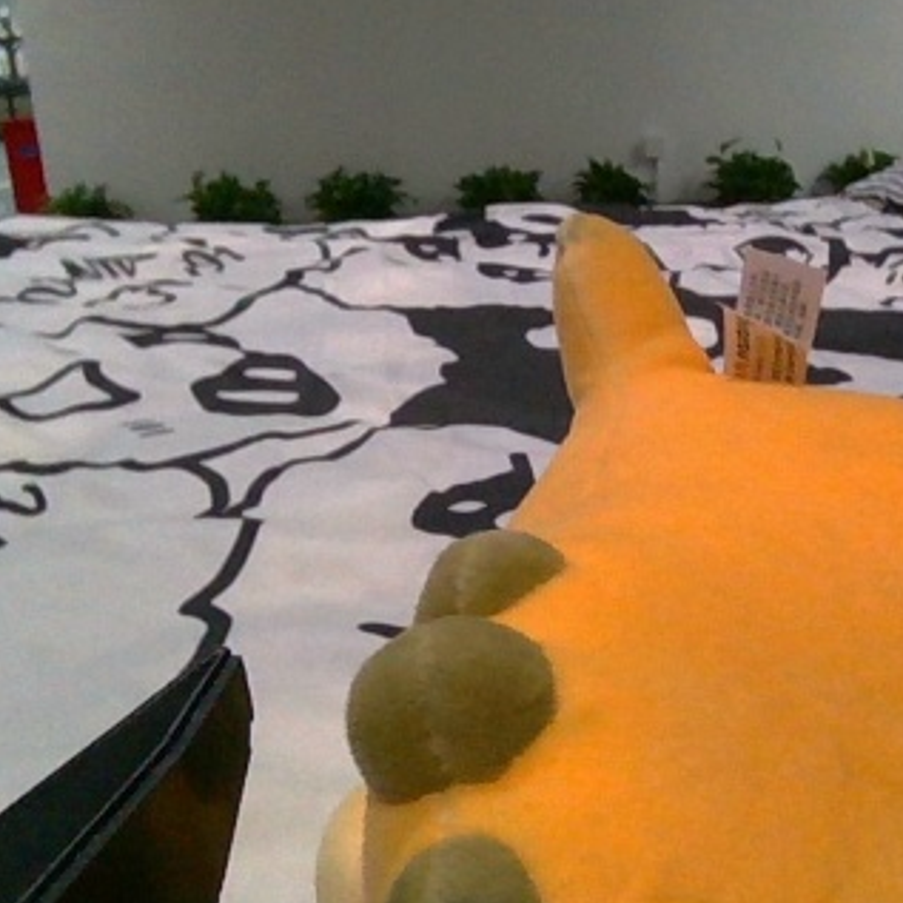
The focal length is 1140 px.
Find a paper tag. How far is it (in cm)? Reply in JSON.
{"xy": [776, 314], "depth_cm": 27.7}
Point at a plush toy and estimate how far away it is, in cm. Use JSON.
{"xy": [841, 687], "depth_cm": 14.4}
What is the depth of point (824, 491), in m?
0.190
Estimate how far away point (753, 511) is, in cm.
18.0
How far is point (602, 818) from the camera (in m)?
0.112
